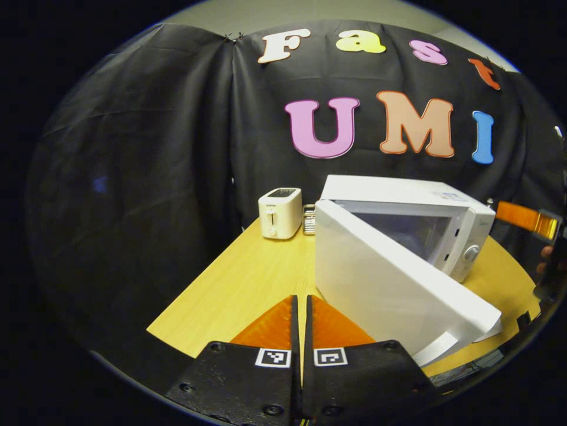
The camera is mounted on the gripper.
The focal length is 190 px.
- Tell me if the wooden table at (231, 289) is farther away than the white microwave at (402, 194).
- Yes.
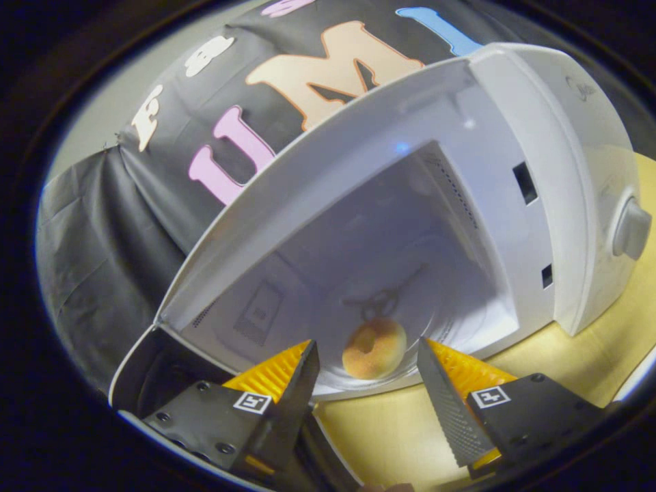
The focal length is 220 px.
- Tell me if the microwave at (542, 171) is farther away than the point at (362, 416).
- No.
